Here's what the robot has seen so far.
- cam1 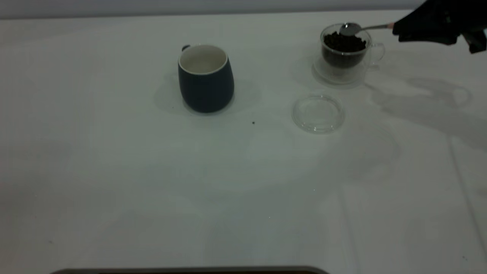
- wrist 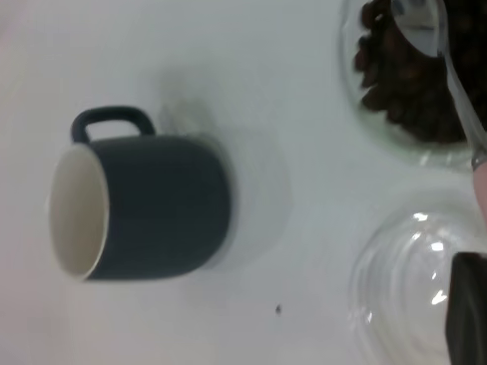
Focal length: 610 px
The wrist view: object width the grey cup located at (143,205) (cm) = 11
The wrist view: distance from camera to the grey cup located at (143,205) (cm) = 34
